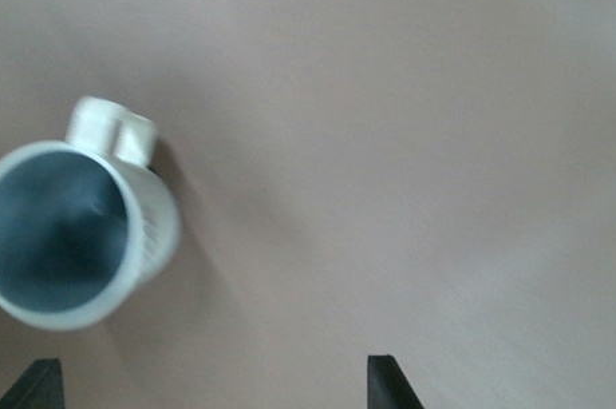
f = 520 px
In this image, is the cup at pixel (72, 233) less than 400mm from the tips of the fingers? -> Yep
